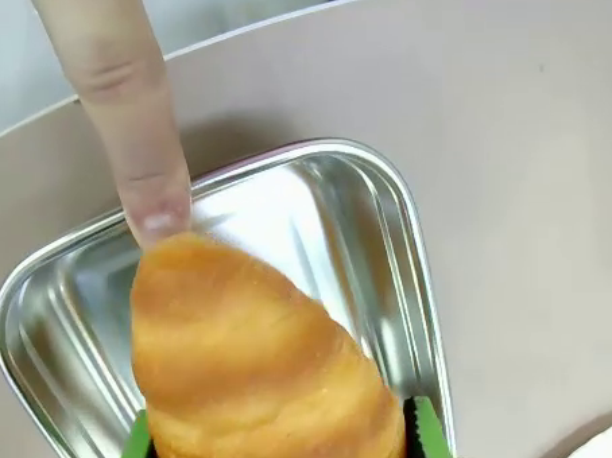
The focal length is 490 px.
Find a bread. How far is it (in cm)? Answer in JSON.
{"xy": [277, 423], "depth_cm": 10.0}
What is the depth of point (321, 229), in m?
0.187
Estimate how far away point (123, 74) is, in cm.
8.3
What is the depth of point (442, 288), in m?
0.212
